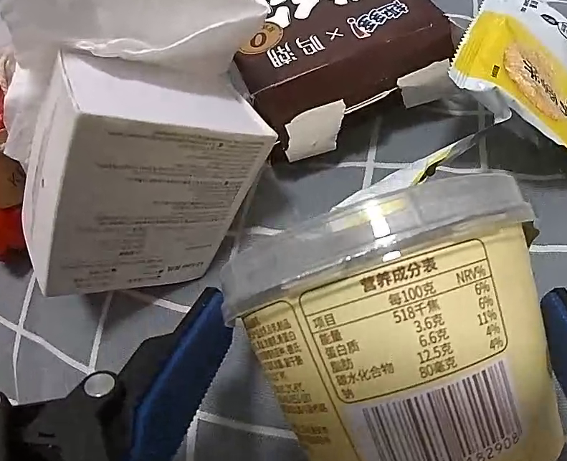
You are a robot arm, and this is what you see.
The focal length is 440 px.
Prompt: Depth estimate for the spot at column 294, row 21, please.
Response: 0.176 metres

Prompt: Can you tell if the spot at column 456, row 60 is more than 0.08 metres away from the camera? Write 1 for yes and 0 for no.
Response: 1

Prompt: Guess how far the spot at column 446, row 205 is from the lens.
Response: 0.084 metres

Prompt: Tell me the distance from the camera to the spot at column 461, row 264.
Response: 0.083 metres

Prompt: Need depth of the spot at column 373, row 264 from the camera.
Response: 0.084 metres

